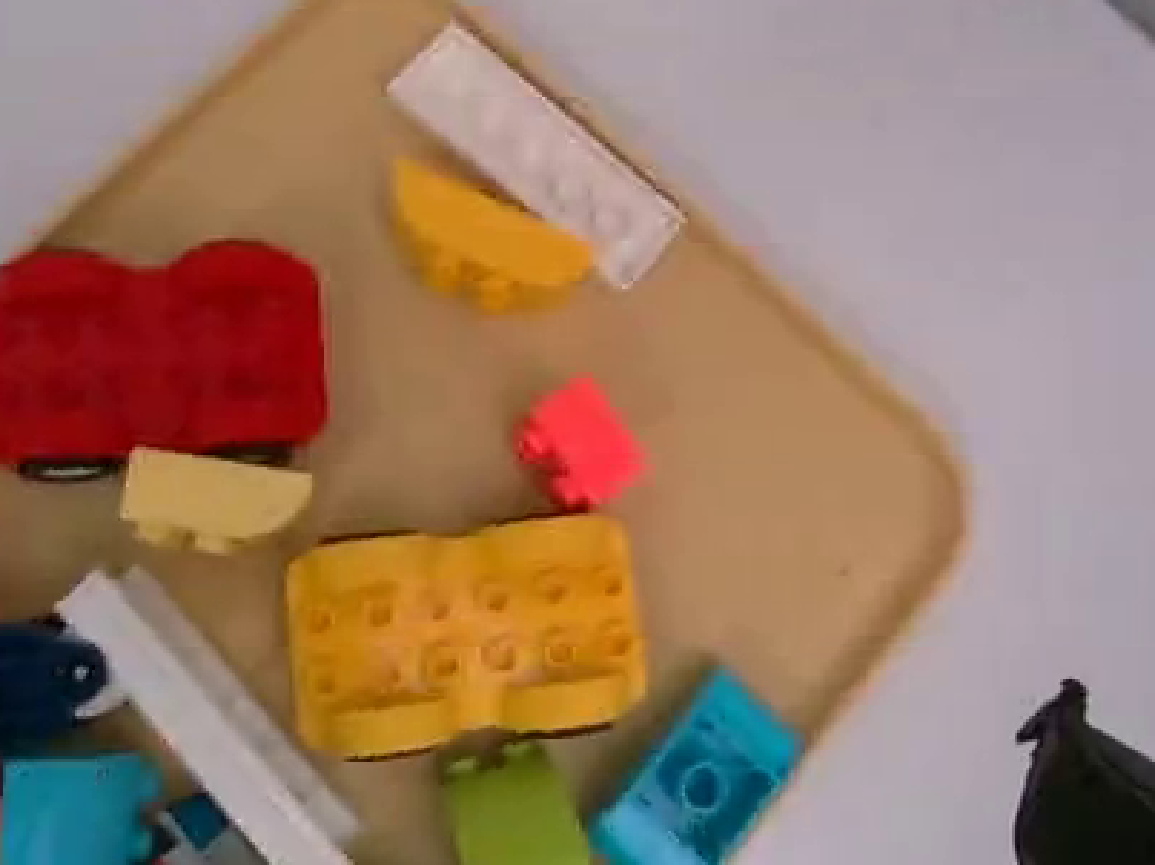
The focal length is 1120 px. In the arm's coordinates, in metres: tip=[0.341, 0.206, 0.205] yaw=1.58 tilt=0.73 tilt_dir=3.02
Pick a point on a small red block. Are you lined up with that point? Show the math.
Small red block: pixel (586, 442)
Spot straight below the gripper: (390, 721)
Gap right in the image ≈ 0.053 m
Gap up in the image ≈ 0.075 m
Image right, in the arm's axes = (cos(yaw), sin(yaw)) = (cos(1.58), sin(1.58)) = (-0.009, 1.000)
Image up, in the arm's axes = (-sin(yaw), cos(yaw)) = (-1.000, -0.009)
Move = gap right × image right + gap up × image up = 0.053 × (-0.009, 1.000) + 0.075 × (-1.000, -0.009) = (-0.075, 0.052) m
Target = tip + move = (0.341, 0.206) + (-0.075, 0.052) = (0.266, 0.258) m
Distance to move = √((-0.075)² + 0.052²) = 0.091 m
Lined up (within 0.02 m)? 0.091 ≥ 0.02, so no
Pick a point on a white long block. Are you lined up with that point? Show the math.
White long block: pixel (537, 153)
Spot straight below the gripper: (390, 721)
Gap right in the image ≈ 0.044 m
Gap up in the image ≈ 0.169 m
Image right, in the arm's axes = (cos(yaw), sin(yaw)) = (cos(1.58), sin(1.58)) = (-0.009, 1.000)
Image up, in the arm's axes = (-sin(yaw), cos(yaw)) = (-1.000, -0.009)
Move = gap right × image right + gap up × image up = 0.044 × (-0.009, 1.000) + 0.169 × (-1.000, -0.009) = (-0.169, 0.042) m
Target = tip + move = (0.341, 0.206) + (-0.169, 0.042) = (0.172, 0.248) m
Distance to move = √((-0.169)² + 0.042²) = 0.174 m
Lined up (within 0.02 m)? 0.174 ≥ 0.02, so no
